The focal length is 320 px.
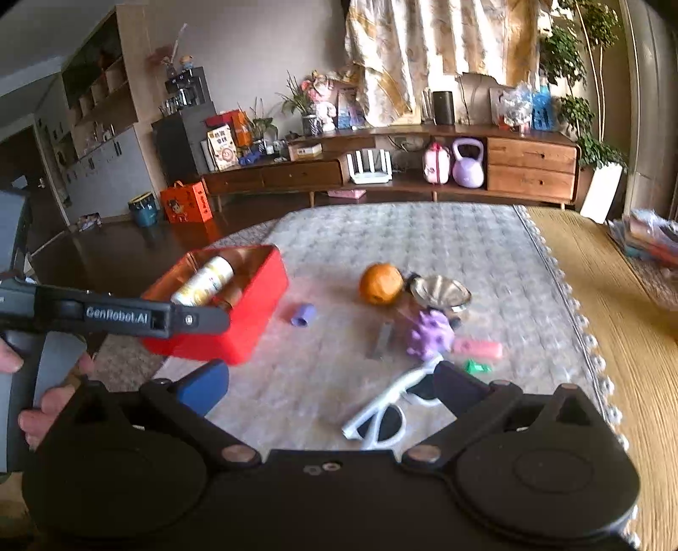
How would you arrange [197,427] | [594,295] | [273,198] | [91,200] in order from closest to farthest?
[197,427]
[594,295]
[273,198]
[91,200]

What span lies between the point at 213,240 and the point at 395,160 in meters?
1.324

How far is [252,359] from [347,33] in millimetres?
1881

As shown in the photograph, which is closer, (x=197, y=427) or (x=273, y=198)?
(x=197, y=427)

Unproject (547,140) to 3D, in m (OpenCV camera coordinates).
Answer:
(1.120, -0.781, 1.231)

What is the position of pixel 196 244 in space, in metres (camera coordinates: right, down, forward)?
(-0.935, -0.308, 2.020)

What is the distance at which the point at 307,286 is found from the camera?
478 millimetres

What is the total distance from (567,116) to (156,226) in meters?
3.257

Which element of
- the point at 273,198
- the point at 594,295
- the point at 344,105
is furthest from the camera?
the point at 273,198

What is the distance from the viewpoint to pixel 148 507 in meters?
0.037

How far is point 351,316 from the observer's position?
1.326 feet

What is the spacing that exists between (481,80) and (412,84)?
1.434 feet

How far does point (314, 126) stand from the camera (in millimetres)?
1817

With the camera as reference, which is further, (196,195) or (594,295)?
(196,195)

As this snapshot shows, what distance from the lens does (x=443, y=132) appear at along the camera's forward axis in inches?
58.03

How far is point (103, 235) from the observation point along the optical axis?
9.543 feet

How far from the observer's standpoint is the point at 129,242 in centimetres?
243.5

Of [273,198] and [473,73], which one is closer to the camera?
[473,73]

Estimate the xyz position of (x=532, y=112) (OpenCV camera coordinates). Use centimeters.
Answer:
(115.3, -102.3, 133.6)

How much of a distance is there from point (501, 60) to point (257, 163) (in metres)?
1.710

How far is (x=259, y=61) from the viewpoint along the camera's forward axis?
1.839 metres

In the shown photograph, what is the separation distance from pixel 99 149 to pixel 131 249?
157.5cm

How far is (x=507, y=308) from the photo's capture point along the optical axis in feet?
1.187
